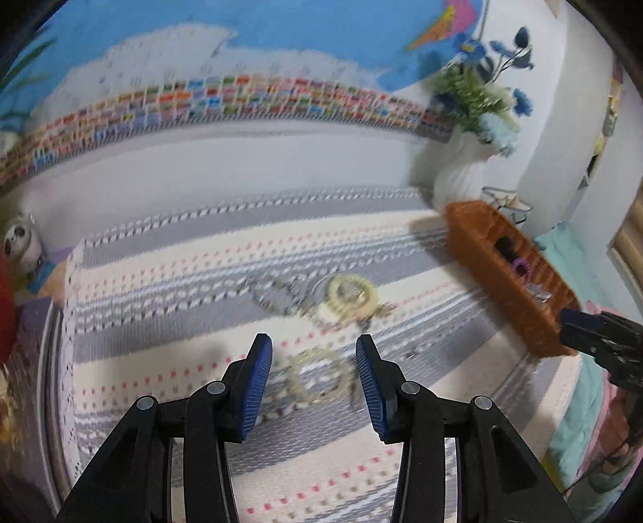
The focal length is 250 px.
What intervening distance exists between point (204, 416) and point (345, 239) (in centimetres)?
28.2

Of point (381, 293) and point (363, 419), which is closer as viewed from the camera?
point (363, 419)

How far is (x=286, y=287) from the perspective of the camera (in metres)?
0.253

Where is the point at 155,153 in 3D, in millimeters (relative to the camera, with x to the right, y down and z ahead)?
(-195, -147, 227)

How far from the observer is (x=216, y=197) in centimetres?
31.1

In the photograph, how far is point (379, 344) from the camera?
224mm

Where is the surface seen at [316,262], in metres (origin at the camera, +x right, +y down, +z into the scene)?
(0.000, -0.014, 0.284)

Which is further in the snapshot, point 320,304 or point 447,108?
point 447,108

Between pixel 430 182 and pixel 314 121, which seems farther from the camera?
pixel 430 182

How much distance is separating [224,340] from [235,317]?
0.025 metres

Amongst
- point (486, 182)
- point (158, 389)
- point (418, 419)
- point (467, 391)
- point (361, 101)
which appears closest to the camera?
point (418, 419)

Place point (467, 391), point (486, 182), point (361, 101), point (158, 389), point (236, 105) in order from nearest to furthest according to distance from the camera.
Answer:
point (158, 389), point (467, 391), point (236, 105), point (361, 101), point (486, 182)

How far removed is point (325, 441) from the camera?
0.518 feet

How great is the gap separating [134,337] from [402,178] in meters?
0.489

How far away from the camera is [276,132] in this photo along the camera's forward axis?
28.2 cm

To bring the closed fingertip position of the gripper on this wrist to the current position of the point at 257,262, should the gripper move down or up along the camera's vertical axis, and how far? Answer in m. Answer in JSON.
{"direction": "up", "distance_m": 0.048}

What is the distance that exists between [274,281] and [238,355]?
0.291 ft

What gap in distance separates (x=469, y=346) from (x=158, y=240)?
0.385m

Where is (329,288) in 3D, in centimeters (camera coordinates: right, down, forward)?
(1.3, 1.5, 25.7)

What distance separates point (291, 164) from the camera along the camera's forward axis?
328 mm

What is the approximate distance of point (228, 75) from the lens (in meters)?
0.200

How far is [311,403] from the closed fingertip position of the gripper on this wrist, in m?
0.083

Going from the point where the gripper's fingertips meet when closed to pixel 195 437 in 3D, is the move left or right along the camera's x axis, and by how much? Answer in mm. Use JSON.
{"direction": "left", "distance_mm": 33}

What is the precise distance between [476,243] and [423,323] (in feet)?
0.428

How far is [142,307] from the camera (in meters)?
0.202

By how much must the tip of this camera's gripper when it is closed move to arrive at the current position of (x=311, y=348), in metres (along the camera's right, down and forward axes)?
(-0.004, 0.030, 0.082)

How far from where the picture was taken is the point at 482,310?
10.85 inches
